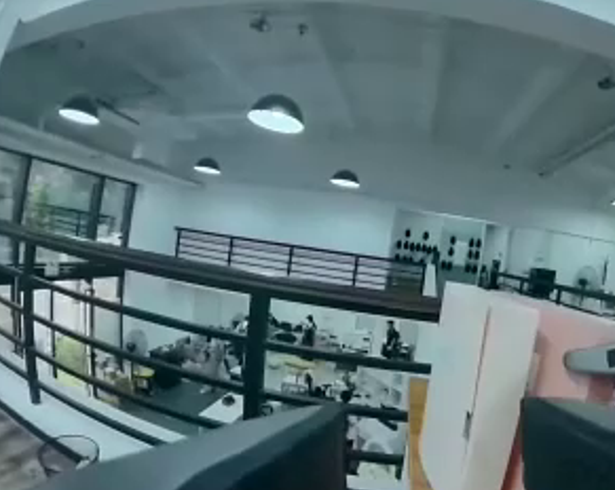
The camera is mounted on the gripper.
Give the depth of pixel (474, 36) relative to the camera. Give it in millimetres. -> 2692 millimetres
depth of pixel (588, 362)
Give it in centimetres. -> 22.9 centimetres
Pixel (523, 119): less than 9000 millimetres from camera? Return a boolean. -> true
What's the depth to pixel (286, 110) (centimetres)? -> 276.4 centimetres
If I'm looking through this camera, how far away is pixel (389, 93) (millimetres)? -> 4446 millimetres
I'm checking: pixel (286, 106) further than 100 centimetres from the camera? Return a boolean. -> true
